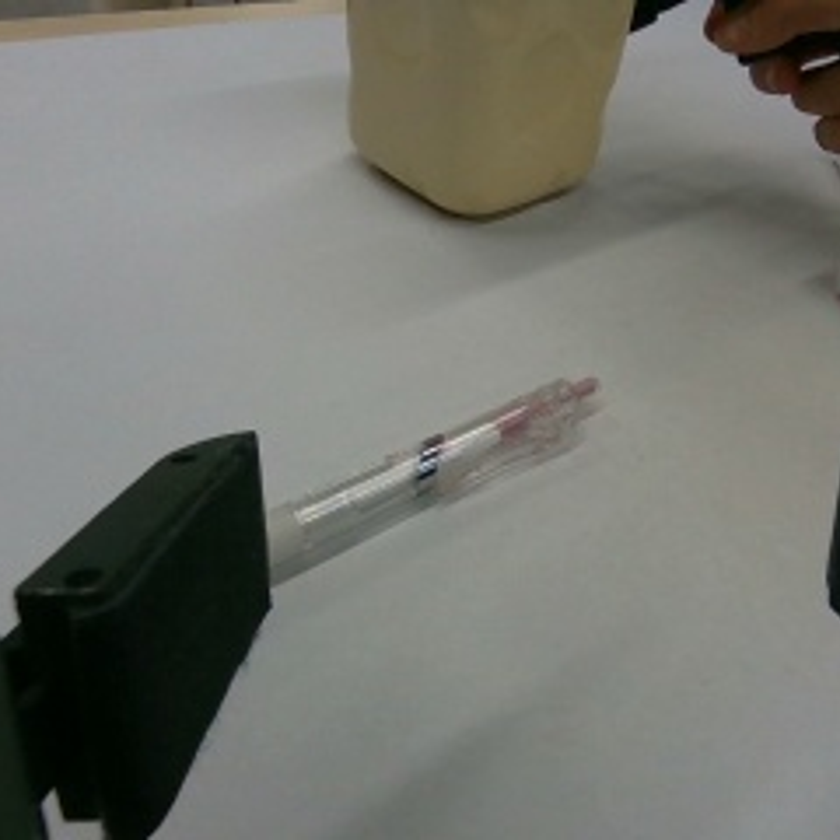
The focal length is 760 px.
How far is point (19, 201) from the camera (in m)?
0.26
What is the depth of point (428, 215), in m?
0.29
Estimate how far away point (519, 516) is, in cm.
18.7
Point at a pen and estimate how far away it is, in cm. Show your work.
Location: (449, 463)
Opposite edges: (419, 450), (443, 501)
Apparent size = √((443 - 419)² + (501 - 450)²) = 56 px
Real size ≈ 1.5 cm
Distance = focal length · real size / apparent size = 760 · 1.5 / 56 = 20.4 cm
